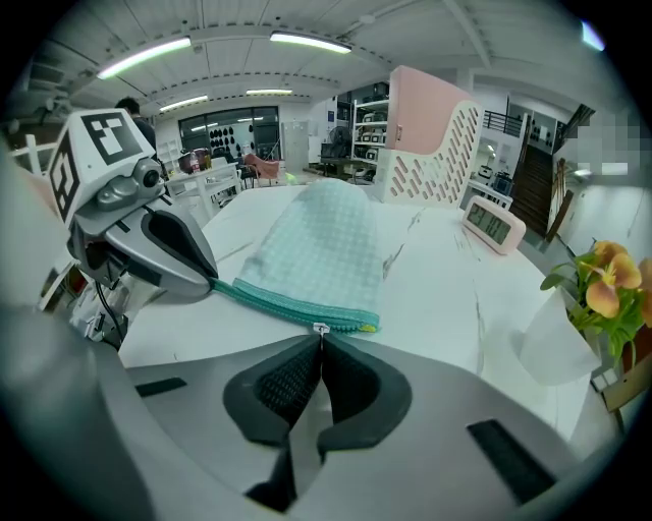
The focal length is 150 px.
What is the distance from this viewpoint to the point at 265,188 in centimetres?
45.6

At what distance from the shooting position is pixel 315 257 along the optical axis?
15.4 cm

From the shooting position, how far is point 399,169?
30.4cm

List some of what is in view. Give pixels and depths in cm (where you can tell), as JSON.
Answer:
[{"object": "pink file rack", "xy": [432, 131], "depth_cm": 24.3}, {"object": "small clock", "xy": [491, 226]}]

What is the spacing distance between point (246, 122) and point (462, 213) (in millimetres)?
5399

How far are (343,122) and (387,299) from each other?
17.265ft

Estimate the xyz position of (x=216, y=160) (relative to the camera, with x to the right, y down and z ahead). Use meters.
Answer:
(-1.681, -1.525, 1.872)

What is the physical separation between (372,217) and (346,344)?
13.8cm

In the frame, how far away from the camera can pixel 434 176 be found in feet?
1.010

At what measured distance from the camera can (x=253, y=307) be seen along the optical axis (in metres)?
0.130

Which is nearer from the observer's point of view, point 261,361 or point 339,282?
point 261,361

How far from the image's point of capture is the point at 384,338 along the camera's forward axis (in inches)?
4.38

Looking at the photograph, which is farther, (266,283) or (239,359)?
(266,283)

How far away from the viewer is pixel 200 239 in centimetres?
14.0

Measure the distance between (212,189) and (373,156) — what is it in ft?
9.931

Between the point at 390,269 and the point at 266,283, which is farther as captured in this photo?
the point at 390,269

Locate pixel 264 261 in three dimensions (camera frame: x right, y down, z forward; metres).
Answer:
(-0.057, 0.003, 0.142)

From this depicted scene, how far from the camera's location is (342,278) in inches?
5.51
